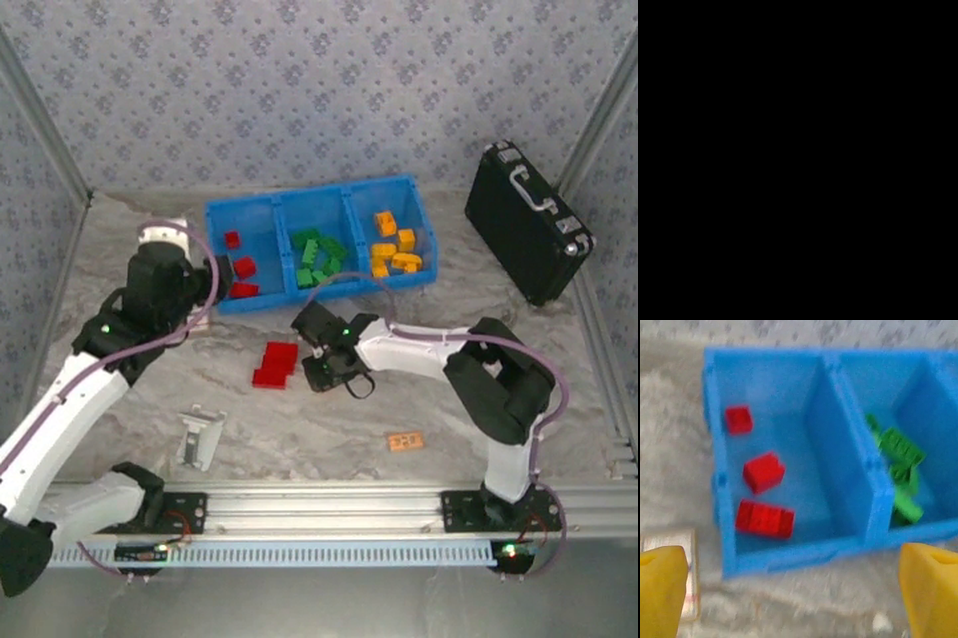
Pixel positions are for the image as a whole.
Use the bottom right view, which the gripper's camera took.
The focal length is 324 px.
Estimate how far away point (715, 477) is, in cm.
28.4
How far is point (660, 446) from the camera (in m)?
0.41
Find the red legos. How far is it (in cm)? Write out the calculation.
Position in the image: (762, 472)
Endpoints: (746, 481), (782, 463)
Apparent size = √((782 - 746)² + (481 - 463)²) = 40 px
Real size ≈ 5.0 cm
Depth = focal length · real size / apparent size = 324 · 5.0 / 40 = 40.5 cm
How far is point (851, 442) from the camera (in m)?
0.34
